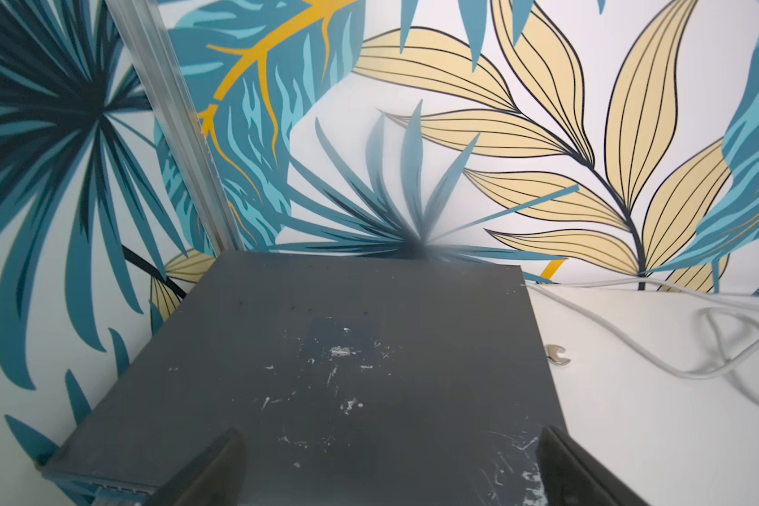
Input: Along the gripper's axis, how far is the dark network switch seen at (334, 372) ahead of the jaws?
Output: 16 cm.
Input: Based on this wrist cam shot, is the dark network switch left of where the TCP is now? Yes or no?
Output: Yes.
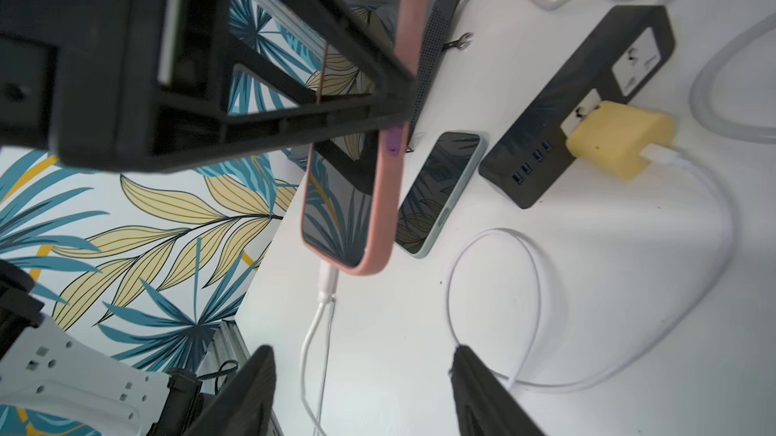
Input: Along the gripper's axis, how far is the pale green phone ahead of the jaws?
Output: 24 cm.
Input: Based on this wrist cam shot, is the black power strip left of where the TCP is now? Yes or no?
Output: No.
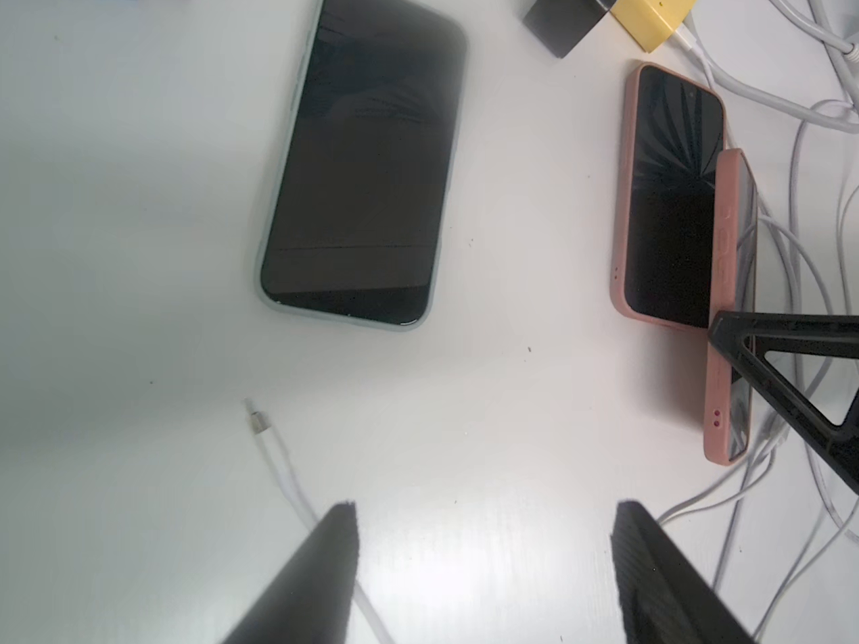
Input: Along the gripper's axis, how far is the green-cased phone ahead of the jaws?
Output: 14 cm.
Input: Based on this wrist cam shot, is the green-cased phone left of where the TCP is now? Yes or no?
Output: Yes.
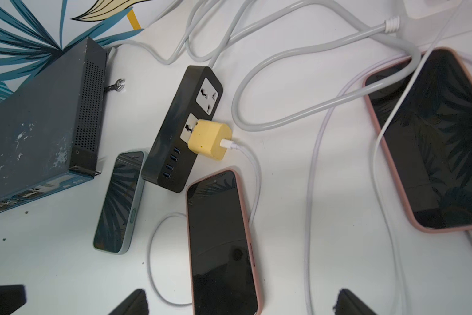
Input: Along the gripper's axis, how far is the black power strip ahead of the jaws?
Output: 20 cm.
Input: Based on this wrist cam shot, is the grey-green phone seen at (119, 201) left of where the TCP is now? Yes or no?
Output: Yes.
